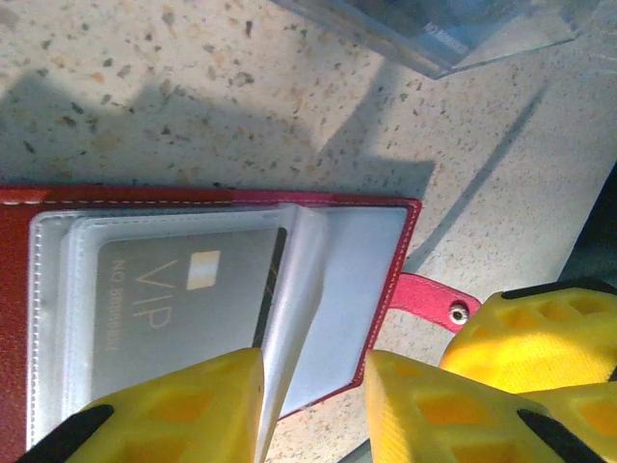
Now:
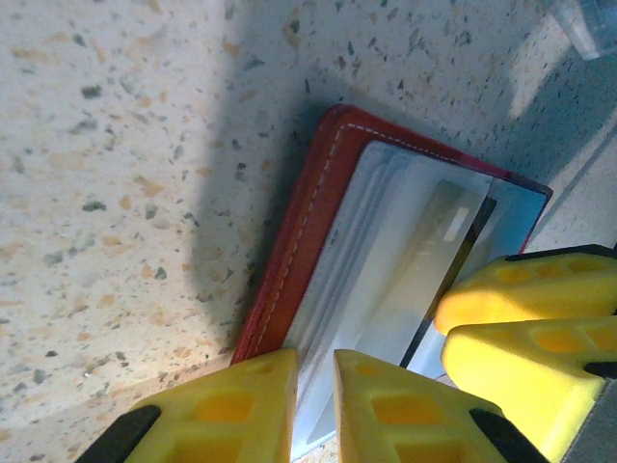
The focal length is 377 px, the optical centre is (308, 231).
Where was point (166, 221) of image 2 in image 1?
out of view
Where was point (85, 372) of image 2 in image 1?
out of view
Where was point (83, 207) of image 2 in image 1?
out of view
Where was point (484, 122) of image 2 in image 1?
[310, 150]
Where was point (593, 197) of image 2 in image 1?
[517, 200]
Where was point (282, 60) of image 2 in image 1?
out of view
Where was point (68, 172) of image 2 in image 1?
out of view
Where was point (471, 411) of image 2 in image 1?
on the gripper
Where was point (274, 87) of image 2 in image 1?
out of view
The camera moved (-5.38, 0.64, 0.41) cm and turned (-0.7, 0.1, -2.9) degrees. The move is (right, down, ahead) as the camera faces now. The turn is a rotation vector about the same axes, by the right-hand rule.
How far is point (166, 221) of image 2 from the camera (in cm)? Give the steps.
Same point in image 1: out of view, so can't triangulate
Depth by eye: about 6.2 cm
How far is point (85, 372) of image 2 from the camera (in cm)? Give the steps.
Same point in image 1: out of view, so can't triangulate
Depth by eye: about 6.5 cm
